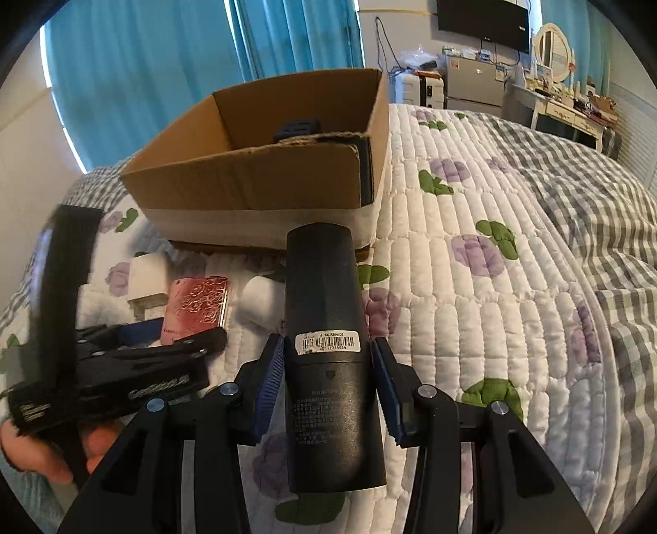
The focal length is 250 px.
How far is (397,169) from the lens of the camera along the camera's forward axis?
0.826ft

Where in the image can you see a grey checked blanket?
(596, 197)

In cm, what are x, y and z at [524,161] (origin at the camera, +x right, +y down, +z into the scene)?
(25.6, -14.9, 23.0)

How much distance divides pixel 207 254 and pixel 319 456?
0.216m

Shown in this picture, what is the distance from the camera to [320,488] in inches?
2.76

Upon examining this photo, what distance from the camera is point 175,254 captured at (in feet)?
0.797

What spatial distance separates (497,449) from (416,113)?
16.76 inches

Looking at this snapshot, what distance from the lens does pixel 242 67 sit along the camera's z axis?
140.7 cm

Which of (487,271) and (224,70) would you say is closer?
(487,271)

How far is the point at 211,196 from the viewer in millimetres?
155

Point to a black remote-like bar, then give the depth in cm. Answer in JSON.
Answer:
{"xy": [325, 329], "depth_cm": 11.0}

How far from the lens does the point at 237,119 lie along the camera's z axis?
27.5 cm

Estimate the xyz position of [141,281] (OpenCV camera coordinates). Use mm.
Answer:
(-184, 5, 201)

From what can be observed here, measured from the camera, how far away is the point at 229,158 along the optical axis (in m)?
0.127

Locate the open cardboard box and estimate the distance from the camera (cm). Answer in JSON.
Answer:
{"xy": [263, 185], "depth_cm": 14.3}

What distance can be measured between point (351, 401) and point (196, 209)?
6.64 inches

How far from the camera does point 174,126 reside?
8.01 inches

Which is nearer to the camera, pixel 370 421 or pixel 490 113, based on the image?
pixel 370 421

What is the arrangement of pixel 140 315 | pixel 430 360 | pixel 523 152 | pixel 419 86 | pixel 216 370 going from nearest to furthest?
1. pixel 430 360
2. pixel 216 370
3. pixel 140 315
4. pixel 523 152
5. pixel 419 86

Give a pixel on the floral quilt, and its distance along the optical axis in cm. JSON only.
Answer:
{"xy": [472, 267], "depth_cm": 16.0}

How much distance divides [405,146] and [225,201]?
0.230 metres
